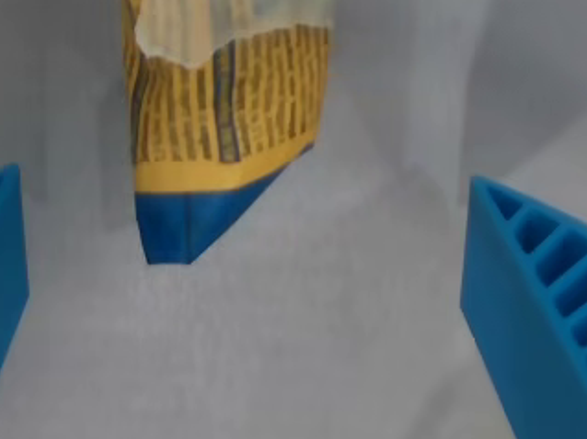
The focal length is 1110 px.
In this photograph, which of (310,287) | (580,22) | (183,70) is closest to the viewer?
(183,70)

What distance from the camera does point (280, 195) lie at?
21.5cm

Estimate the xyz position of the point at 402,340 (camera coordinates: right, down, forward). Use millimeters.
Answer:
(22, 25, 232)

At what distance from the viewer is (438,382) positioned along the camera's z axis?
23.7 cm

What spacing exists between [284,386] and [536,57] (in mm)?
85

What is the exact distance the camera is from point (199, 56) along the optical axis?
14.5 cm

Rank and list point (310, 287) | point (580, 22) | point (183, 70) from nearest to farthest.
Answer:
point (183, 70), point (580, 22), point (310, 287)

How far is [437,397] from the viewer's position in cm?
23.9

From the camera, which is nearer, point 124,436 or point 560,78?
point 560,78

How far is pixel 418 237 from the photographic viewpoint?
0.22m

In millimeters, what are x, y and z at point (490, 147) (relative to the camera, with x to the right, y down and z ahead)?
(37, -14, 214)

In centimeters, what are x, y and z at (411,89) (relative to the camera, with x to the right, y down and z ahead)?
(2.2, -2.4, 20.8)

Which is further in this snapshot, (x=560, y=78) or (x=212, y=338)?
(x=212, y=338)

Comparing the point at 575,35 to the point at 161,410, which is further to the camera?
the point at 161,410

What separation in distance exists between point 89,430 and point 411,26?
4.30 inches

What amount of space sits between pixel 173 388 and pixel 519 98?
0.303 ft

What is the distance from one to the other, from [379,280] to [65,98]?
0.07 metres

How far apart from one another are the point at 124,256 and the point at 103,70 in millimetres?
39

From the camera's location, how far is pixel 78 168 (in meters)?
0.21

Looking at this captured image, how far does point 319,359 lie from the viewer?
23.3cm

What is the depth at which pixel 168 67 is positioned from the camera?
14.5cm

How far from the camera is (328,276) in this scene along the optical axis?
0.735ft

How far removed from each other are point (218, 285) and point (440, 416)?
0.189ft
